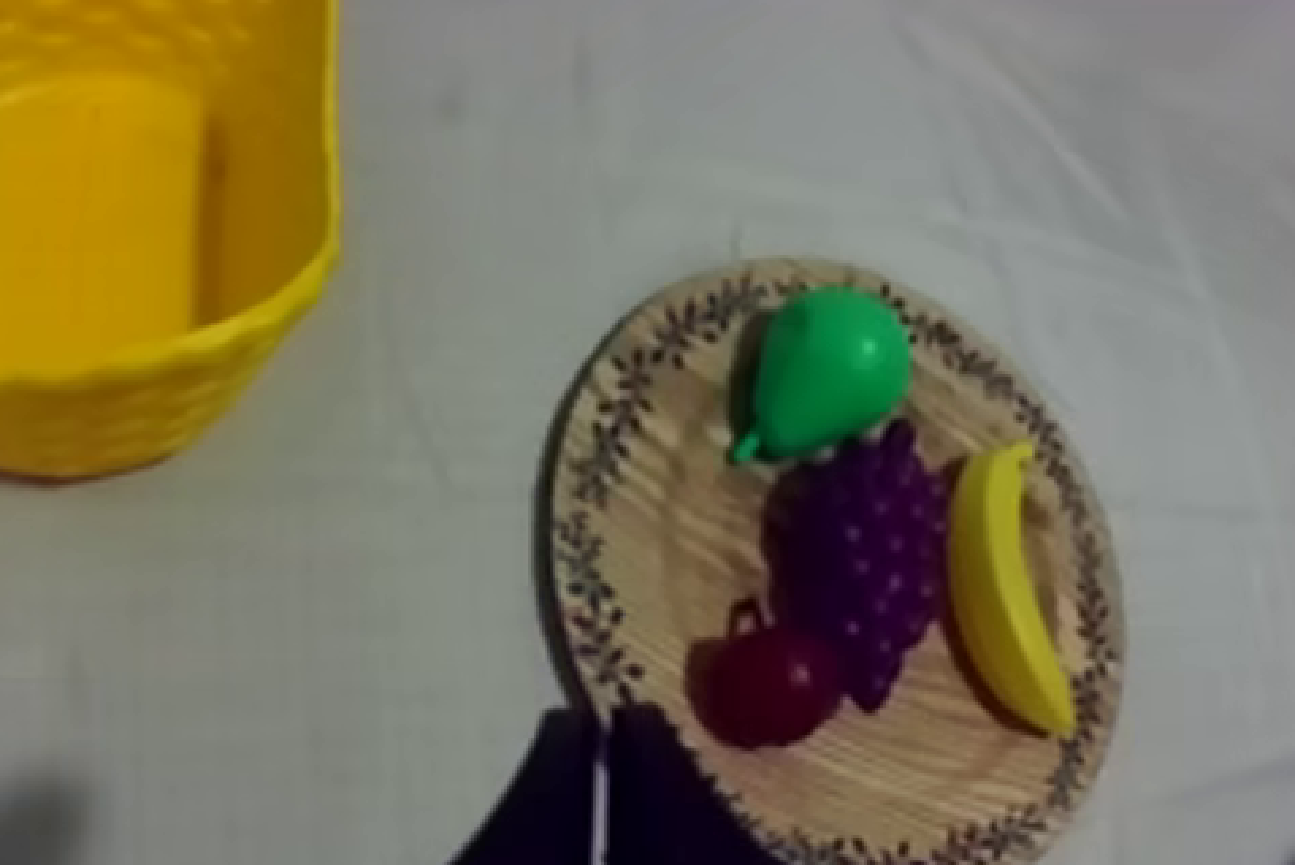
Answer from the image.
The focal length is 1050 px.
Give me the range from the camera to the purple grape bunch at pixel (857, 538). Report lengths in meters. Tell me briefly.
Approximately 0.433 meters.
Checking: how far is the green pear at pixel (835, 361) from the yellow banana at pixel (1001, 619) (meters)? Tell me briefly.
Somewhere around 0.143 meters.
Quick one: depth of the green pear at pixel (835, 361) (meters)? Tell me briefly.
I'd say 0.449 meters.
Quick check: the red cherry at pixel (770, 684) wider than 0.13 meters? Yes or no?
no
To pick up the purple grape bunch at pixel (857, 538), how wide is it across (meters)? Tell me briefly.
Best guess: 0.080 meters.
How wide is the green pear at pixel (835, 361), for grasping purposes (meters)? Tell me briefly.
I'd estimate 0.064 meters.
